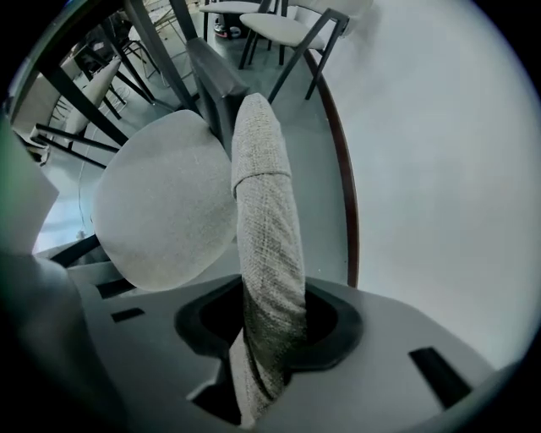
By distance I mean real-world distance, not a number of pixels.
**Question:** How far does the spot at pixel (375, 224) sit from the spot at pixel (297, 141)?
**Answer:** 65.3 cm

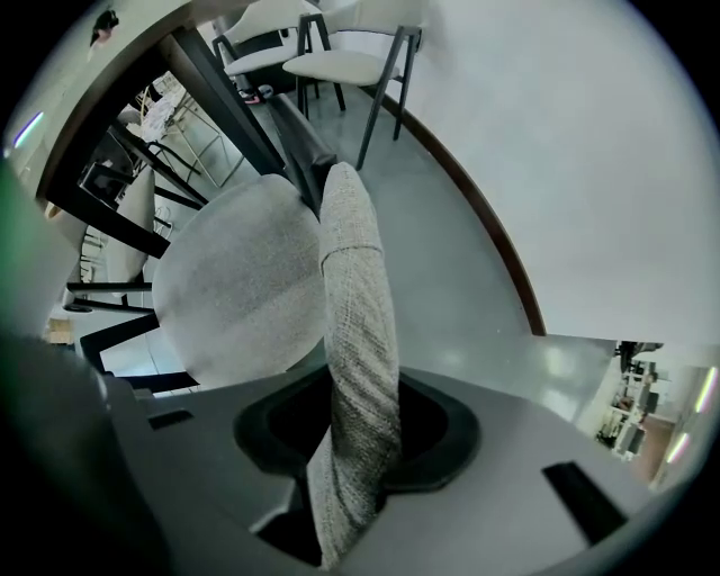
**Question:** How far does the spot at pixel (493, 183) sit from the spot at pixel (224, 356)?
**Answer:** 107.8 cm

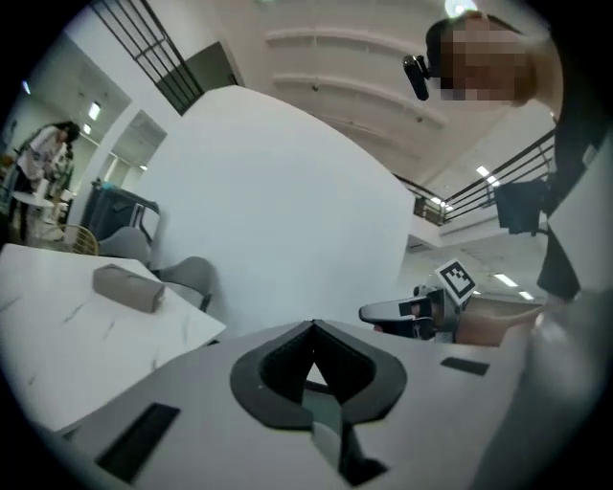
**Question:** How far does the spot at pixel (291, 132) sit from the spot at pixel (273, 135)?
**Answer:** 21.1 cm

